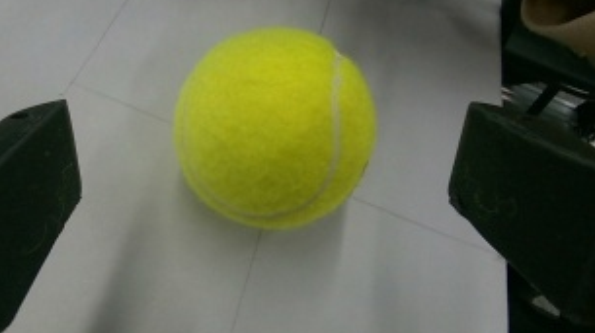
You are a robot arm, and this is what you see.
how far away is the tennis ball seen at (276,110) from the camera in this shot 4.6in
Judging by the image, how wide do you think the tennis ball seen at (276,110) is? 2.4in
